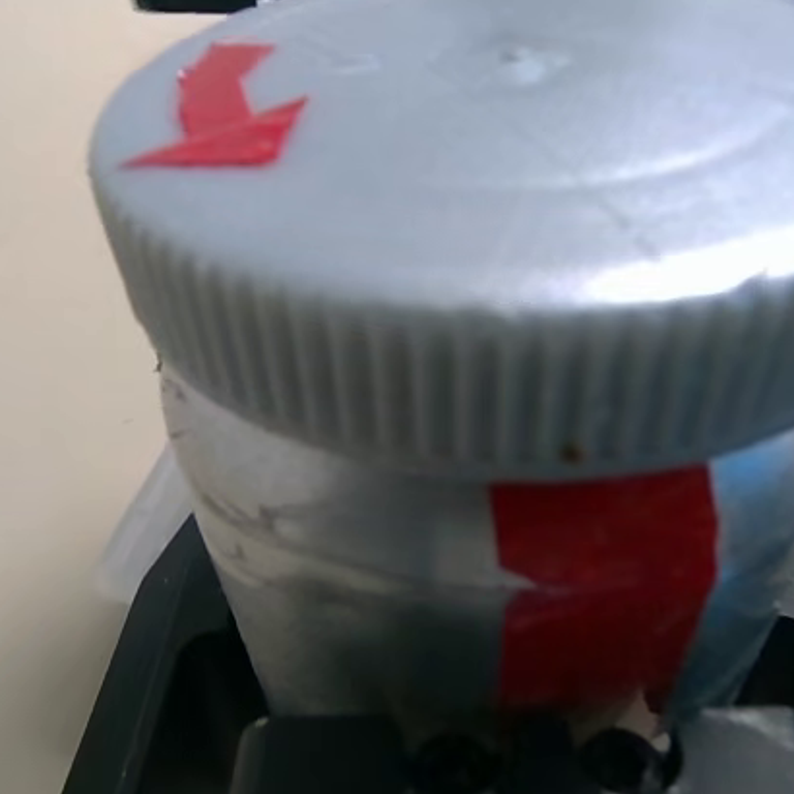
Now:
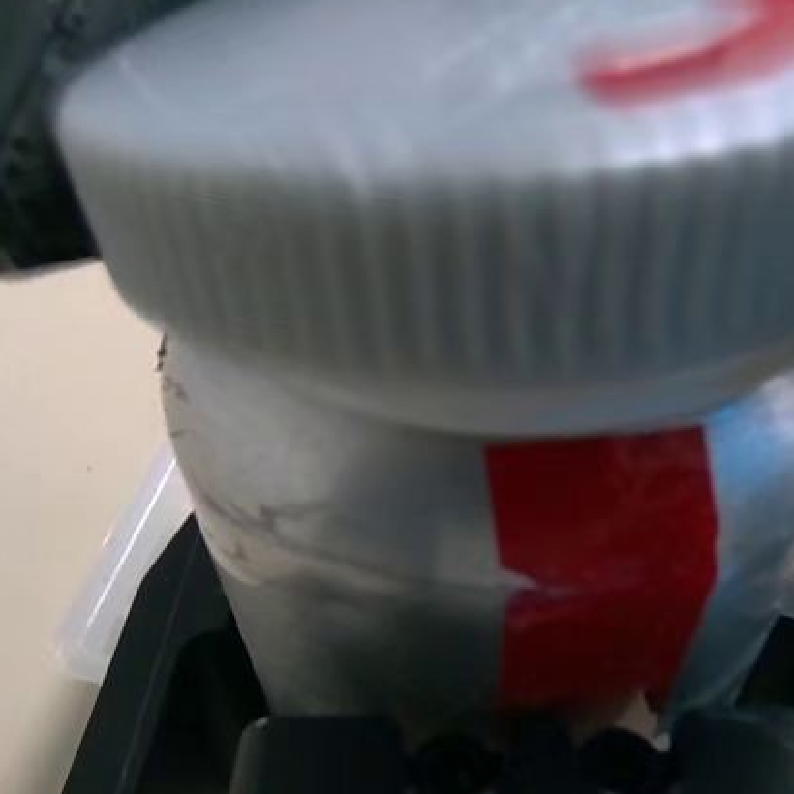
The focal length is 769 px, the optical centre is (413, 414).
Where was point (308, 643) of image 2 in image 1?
on the gripper
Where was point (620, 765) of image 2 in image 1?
on the gripper
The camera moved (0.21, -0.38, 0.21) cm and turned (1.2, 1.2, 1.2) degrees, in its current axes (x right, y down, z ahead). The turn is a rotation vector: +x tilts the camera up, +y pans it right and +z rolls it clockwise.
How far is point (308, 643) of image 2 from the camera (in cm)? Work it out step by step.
Match in image 1: it moves with the camera, so can't triangulate
Depth ≈ 6.8 cm
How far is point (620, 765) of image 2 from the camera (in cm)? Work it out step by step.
Match in image 1: it moves with the camera, so can't triangulate
Depth ≈ 6.0 cm
